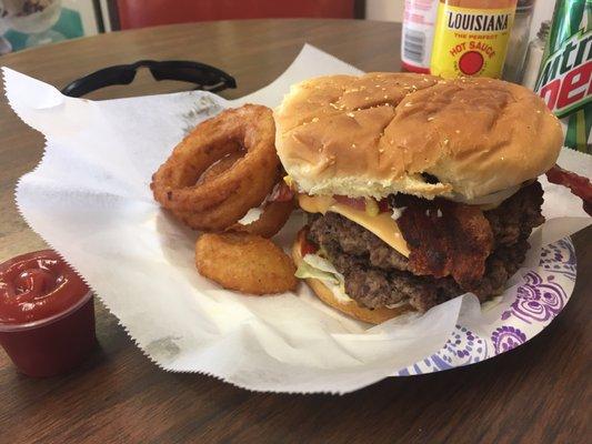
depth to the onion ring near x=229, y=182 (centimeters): 38.8
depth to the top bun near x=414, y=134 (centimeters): 34.8
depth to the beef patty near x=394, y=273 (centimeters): 36.4
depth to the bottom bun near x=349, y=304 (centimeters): 37.0
